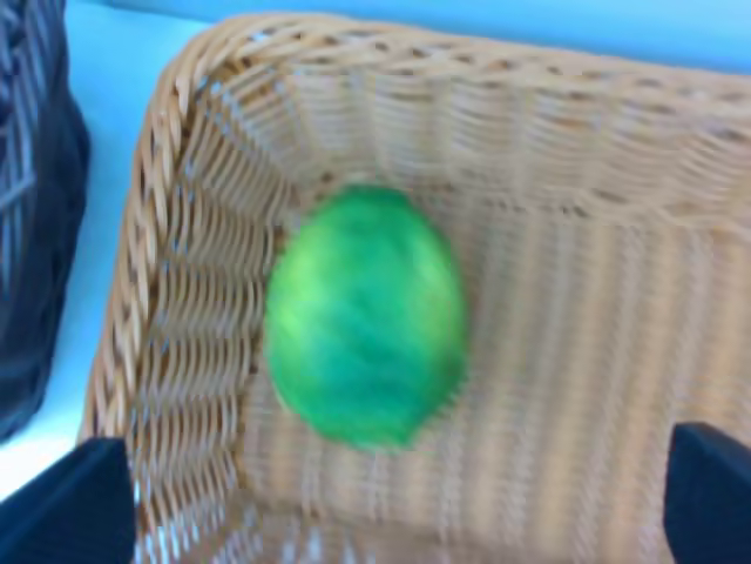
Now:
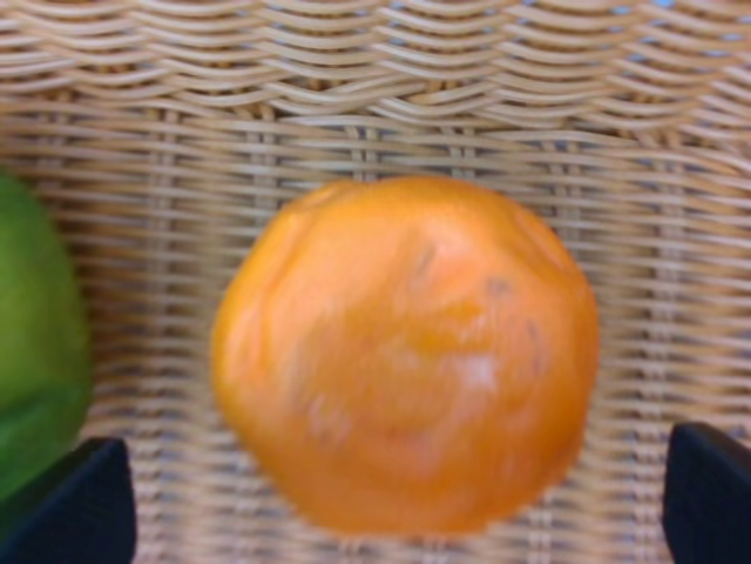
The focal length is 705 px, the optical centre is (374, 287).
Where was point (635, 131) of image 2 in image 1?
out of view
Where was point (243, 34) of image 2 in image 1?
[580, 163]
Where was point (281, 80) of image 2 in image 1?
[588, 191]
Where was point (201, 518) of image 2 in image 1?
[490, 479]
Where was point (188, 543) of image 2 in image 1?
[479, 495]
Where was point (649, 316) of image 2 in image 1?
out of view
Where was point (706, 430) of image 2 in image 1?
on the gripper
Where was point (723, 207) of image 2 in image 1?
out of view
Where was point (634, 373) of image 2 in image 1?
out of view
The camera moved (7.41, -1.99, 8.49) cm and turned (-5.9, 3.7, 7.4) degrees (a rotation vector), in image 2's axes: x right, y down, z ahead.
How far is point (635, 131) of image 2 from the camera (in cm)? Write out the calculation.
Same point in image 1: out of view, so can't triangulate
Depth by eye ≈ 17.0 cm
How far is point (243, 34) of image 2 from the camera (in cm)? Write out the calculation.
Same point in image 1: (580, 163)
Lens distortion: small
With the camera's turn undone = (580, 163) rotated by (5.9, -3.7, -7.4) degrees = (514, 66)
Disparity in x = 514 - 243 = 271 px
Pixels from centre = 514 - 374 = 140 px
Depth = (focal length · move right - pixels from centre · move ahead) / disparity = (705 · 7.41 - 140 · 8.49) / 271 = (5224.05 - 1188.6) / 271 = 4035.45 / 271 = 14.9 cm
